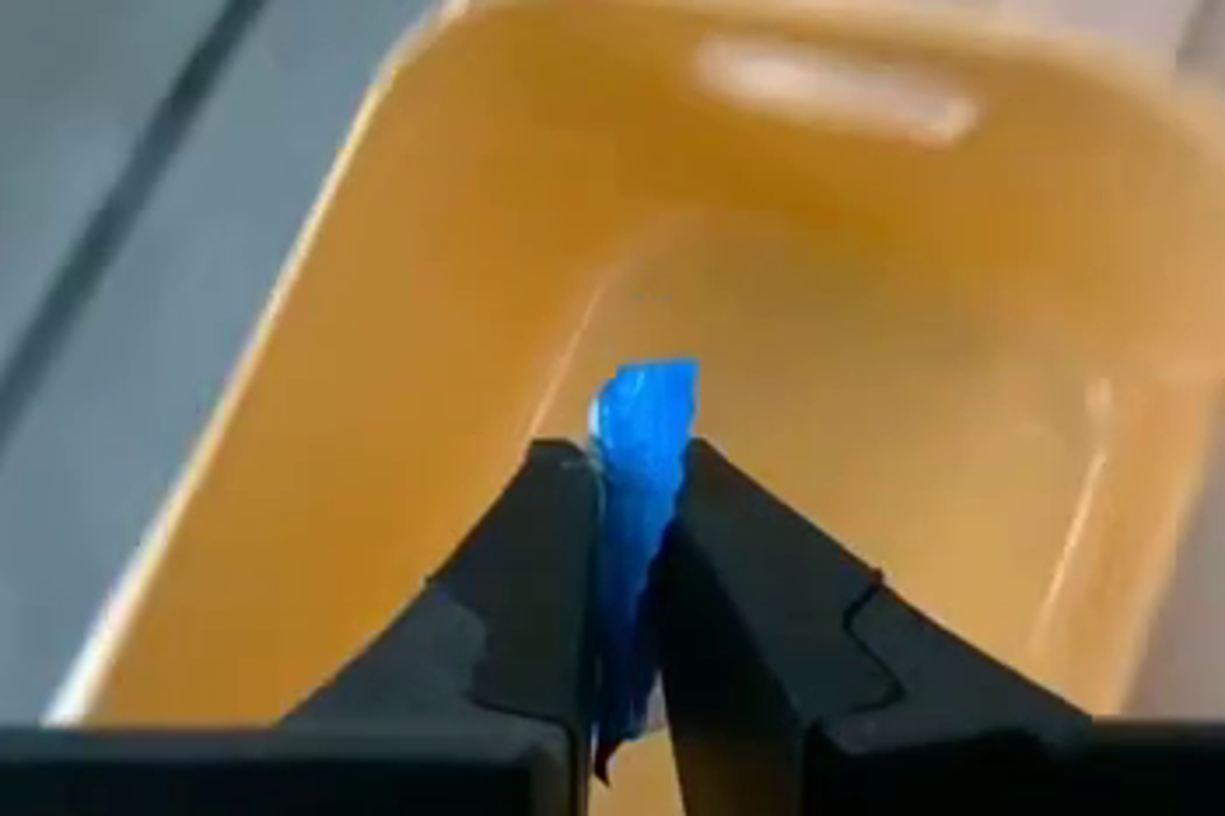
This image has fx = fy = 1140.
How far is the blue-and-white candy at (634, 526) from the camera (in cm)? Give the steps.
Real size ≈ 3.1 cm
Endpoints: (619, 745), (646, 364)
Size in the image = √((646 − 619)² + (745 − 364)²) = 382 px
Distance = focal length × real size ÷ size in the image = 1140 × 3.1 ÷ 382 = 9.3 cm
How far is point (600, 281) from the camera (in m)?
0.25
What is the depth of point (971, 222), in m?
0.20
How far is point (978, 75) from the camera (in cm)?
16.5
